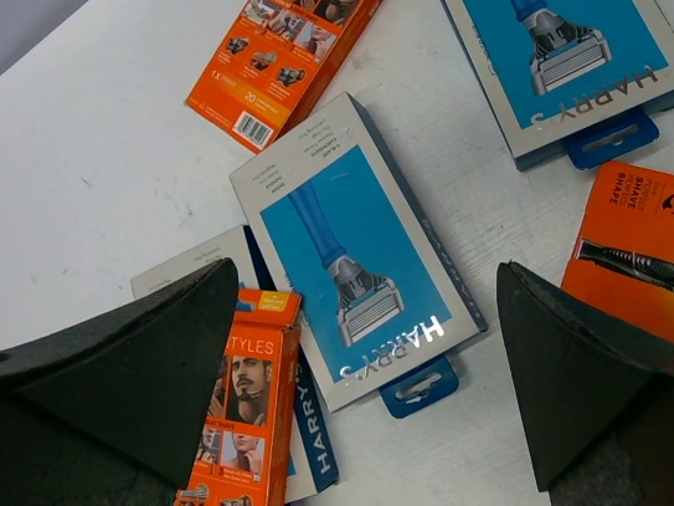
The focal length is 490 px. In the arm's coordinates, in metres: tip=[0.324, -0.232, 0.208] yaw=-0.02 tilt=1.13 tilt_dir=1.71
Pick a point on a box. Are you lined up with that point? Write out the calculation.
Box: at (576, 55)
Where the gripper would land if lowered straight down: (467, 295)
Gap right in the image ≈ 0.074 m
Gap up in the image ≈ 0.144 m
Image right, in the arm's axes = (cos(yaw), sin(yaw)) = (cos(-0.02), sin(-0.02)) = (1.000, -0.020)
Image up, in the arm's axes = (-sin(yaw), cos(yaw)) = (0.020, 1.000)
Move = gap right · image right + gap up · image up = 0.074 · (1.000, -0.020) + 0.144 · (0.020, 1.000) = (0.077, 0.143) m
New position = tip + move = (0.324, -0.232) + (0.077, 0.143) = (0.401, -0.089) m
Distance to move = √(0.077² + 0.143²) = 0.162 m
Lined up (within 0.02 m)? 0.162 ≥ 0.02, so no
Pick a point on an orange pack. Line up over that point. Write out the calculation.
Orange pack: at (242, 459)
Where the gripper would land if lowered straight down: (467, 295)
Gap right in the image ≈ -0.135 m
Gap up in the image ≈ -0.100 m
Image right, in the arm's axes = (cos(yaw), sin(yaw)) = (cos(-0.02), sin(-0.02)) = (1.000, -0.020)
Image up, in the arm's axes = (-sin(yaw), cos(yaw)) = (0.020, 1.000)
Move = gap right · image right + gap up · image up = -0.135 · (1.000, -0.020) + (-0.100) · (0.020, 1.000) = (-0.137, -0.097) m
New position = tip + move = (0.324, -0.232) + (-0.137, -0.097) = (0.187, -0.329) m
Distance to move = √((-0.137)² + (-0.097)²) = 0.168 m
Lined up before moving (within 0.02 m)? 0.168 ≥ 0.02, so no
